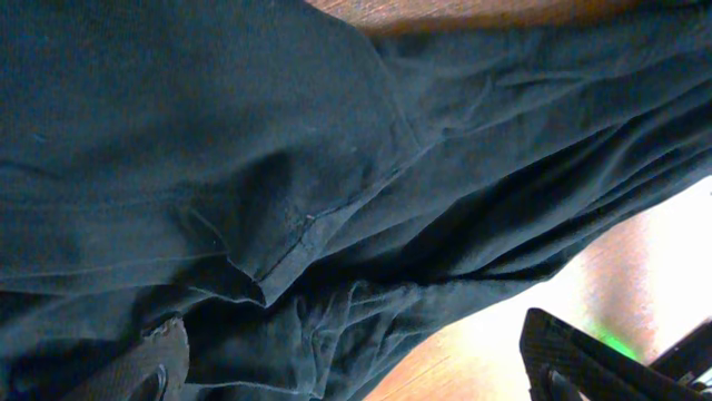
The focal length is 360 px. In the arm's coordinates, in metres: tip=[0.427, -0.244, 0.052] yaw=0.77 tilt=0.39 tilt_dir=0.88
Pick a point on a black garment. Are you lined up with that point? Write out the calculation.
Black garment: at (303, 183)
Going straight down, the gripper lands at: (311, 251)
Error right in the image ≈ 0.000 m
Error up in the image ≈ 0.022 m
Image right, in the arm's axes = (cos(yaw), sin(yaw)) = (cos(0.77), sin(0.77)) = (0.718, 0.696)
Image up, in the arm's axes = (-sin(yaw), cos(yaw)) = (-0.696, 0.718)
Move = error right × image right + error up × image up = 0.000 × (0.718, 0.696) + 0.022 × (-0.696, 0.718) = (-0.015, 0.016) m
Target = tip + move = (0.427, -0.244) + (-0.015, 0.016) = (0.412, -0.228) m
Length of the move = √((-0.015)² + 0.016²) = 0.022 m
Lined up (within 0.02 m)? 0.022 ≥ 0.02, so no
